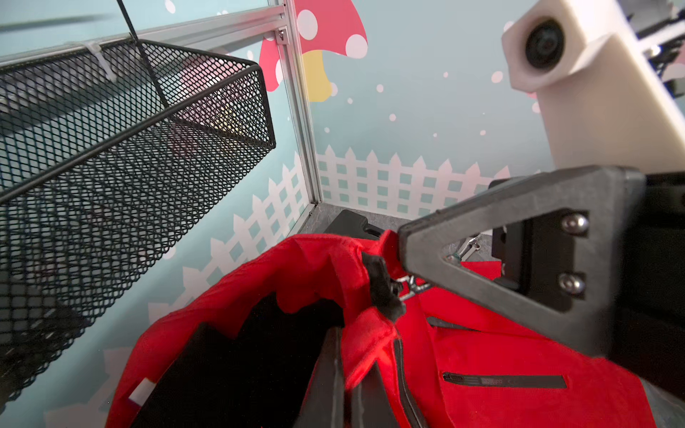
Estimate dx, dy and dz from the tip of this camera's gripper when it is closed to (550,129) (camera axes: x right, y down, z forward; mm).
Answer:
(107, -89, 30)

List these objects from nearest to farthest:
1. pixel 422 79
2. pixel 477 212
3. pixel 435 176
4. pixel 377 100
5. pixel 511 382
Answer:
pixel 477 212, pixel 511 382, pixel 422 79, pixel 377 100, pixel 435 176

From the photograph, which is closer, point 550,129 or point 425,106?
point 550,129

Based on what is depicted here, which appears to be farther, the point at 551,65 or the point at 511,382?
the point at 511,382

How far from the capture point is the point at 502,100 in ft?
1.474

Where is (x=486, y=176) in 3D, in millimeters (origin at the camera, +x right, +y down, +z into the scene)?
(321, -67, 546)

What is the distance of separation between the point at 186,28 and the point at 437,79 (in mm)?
413

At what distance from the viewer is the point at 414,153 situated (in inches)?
22.65

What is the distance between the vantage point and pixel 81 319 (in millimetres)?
132

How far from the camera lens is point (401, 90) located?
500mm

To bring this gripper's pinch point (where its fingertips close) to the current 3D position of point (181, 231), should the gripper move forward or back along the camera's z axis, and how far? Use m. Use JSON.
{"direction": "forward", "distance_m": 0.084}

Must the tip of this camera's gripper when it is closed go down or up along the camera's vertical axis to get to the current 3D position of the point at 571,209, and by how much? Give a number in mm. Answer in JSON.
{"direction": "up", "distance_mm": 50}

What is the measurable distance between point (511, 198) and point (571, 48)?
0.208ft

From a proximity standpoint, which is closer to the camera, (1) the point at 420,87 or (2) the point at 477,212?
(2) the point at 477,212

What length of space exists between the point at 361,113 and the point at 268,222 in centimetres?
32.7

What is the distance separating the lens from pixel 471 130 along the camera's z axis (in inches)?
19.65

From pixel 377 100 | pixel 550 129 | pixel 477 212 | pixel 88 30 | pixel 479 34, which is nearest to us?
pixel 477 212

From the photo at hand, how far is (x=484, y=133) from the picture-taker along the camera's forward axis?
494 mm

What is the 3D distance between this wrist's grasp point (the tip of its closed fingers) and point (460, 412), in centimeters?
36.6

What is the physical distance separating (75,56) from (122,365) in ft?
1.117

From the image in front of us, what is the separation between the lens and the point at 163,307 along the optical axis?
14.16 inches

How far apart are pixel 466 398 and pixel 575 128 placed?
385 mm

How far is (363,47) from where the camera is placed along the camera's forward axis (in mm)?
477

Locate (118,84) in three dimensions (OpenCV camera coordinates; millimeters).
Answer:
(-230, -117, 242)

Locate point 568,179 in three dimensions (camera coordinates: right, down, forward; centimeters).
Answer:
(8.0, -0.9, 8.5)

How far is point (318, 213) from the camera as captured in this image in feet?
2.317

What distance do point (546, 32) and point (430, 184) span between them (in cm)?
52.3
